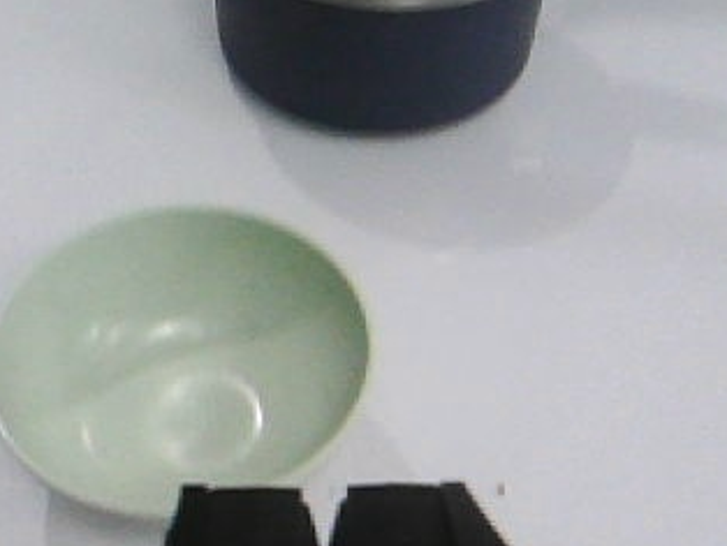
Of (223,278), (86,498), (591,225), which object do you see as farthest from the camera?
(591,225)

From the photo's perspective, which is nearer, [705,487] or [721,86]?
[705,487]

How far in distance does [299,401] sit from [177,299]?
0.068m

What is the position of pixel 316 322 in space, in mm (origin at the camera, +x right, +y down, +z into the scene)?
(-19, 19, 443)

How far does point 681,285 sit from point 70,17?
1.101 ft

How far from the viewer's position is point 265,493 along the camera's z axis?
0.109 meters

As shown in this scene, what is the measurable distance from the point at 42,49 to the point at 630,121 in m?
0.297

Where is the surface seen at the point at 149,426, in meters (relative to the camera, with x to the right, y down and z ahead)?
(-0.083, 0.060, 0.440)

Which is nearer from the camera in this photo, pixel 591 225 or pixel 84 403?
pixel 84 403

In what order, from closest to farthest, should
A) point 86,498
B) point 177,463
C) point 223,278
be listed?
point 86,498
point 177,463
point 223,278

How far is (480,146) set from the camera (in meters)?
0.550

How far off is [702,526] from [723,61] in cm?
27.3

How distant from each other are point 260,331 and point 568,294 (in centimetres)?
13.4

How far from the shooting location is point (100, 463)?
1.404ft

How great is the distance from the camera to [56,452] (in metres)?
0.425

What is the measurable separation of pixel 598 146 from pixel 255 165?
0.165 meters

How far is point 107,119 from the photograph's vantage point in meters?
0.546

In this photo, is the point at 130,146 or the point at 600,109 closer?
the point at 130,146

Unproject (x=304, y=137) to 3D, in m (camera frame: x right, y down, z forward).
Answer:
(-0.029, -0.065, 0.548)

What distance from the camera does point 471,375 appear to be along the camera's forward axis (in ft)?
1.521

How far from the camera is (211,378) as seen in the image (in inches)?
17.98

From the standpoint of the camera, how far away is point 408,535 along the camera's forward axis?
0.106 metres

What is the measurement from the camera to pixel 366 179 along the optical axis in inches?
20.95
